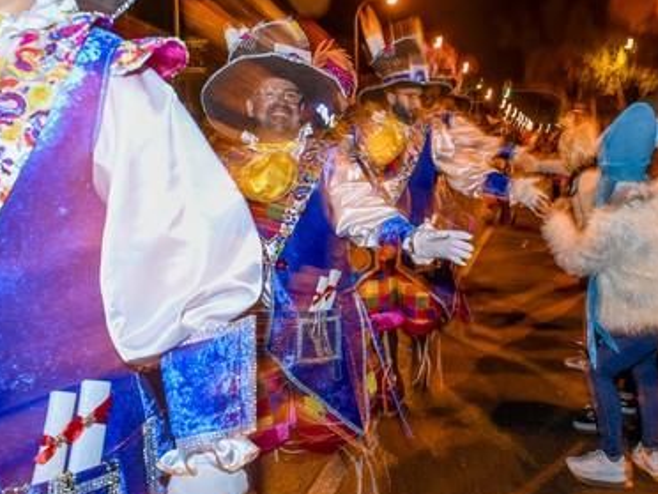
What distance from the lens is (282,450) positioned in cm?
447

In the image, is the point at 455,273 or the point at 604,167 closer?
the point at 604,167

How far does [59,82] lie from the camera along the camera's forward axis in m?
1.53

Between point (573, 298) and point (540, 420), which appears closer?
point (540, 420)

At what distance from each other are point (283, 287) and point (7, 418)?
7.11ft

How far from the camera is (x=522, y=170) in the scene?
10048 mm

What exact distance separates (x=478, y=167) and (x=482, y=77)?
44.5 metres

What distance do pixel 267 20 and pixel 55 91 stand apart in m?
3.38

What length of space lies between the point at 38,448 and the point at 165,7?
1818 cm

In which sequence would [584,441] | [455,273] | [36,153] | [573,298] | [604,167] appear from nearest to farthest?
1. [36,153]
2. [604,167]
3. [584,441]
4. [455,273]
5. [573,298]

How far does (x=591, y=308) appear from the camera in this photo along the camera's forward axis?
4.47 m

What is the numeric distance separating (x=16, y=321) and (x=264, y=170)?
2.18 m

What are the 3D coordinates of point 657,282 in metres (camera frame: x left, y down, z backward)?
(-1.95, 0.22, -4.21)

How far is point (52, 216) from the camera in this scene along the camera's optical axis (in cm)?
153

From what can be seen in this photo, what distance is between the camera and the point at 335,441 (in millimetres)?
3899

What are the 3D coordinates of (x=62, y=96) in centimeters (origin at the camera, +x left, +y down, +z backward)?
(52, -30, -152)

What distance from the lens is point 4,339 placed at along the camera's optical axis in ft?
4.94

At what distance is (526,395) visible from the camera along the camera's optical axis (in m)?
6.20

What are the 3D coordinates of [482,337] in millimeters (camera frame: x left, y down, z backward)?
(-1708, 1000, -8122)

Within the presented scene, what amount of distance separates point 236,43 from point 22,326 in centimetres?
332

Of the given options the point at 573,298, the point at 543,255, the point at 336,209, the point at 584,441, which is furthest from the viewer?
the point at 543,255

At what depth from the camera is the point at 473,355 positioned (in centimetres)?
745

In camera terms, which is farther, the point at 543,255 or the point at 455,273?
the point at 543,255
